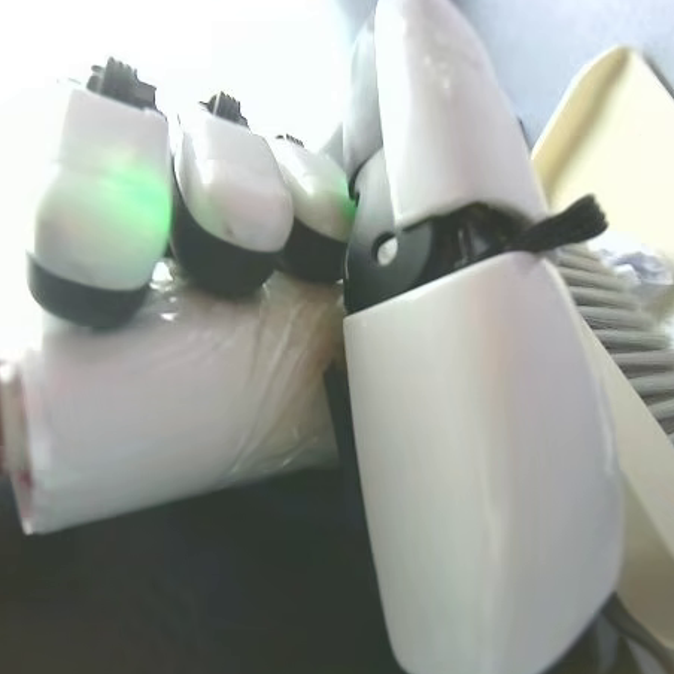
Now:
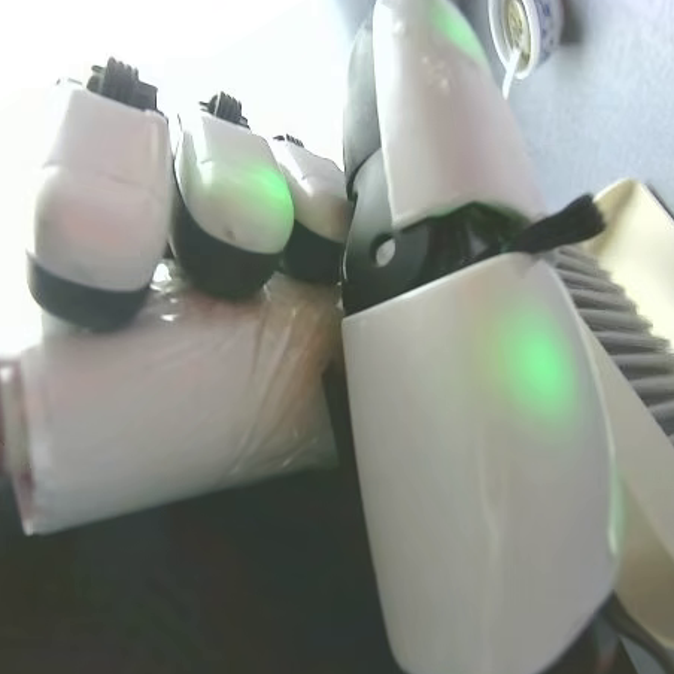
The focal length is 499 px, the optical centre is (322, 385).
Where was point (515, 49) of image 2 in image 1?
out of view
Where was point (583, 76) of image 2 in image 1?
out of view
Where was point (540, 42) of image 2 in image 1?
out of view
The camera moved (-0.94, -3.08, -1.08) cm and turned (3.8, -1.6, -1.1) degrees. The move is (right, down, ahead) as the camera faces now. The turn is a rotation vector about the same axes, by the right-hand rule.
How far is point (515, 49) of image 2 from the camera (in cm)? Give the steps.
Same point in image 1: out of view, so can't triangulate
Depth by eye ≈ 23.0 cm
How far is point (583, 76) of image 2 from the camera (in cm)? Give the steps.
Same point in image 1: out of view, so can't triangulate
Depth by eye ≈ 21.9 cm
